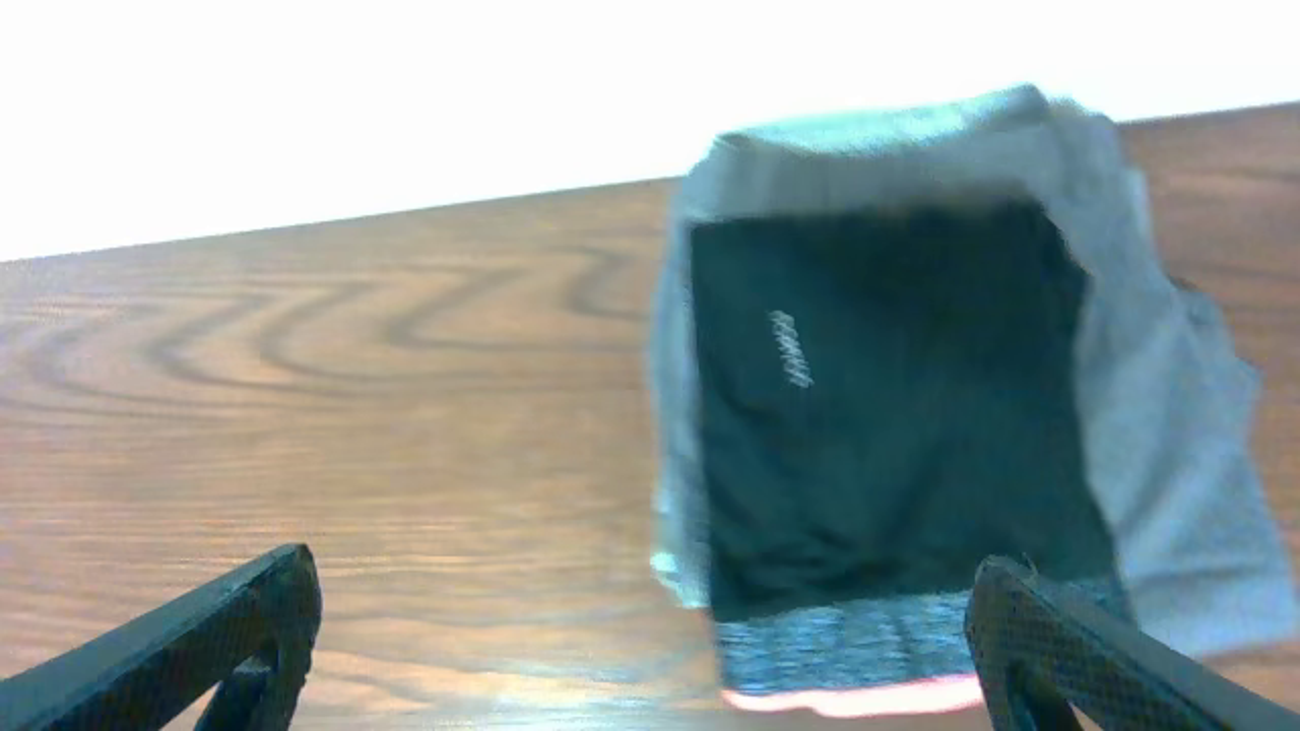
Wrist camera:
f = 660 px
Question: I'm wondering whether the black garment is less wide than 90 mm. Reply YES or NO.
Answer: NO

